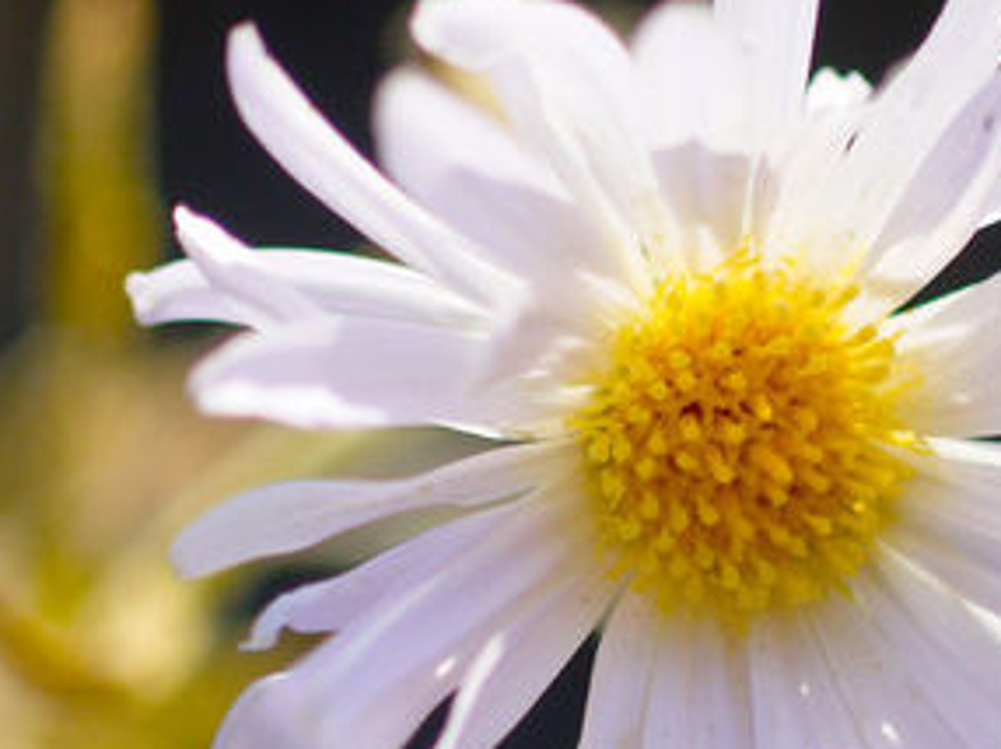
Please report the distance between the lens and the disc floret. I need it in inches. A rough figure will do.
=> 4
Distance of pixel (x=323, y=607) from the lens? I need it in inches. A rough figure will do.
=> 3
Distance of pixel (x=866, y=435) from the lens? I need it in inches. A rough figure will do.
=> 4
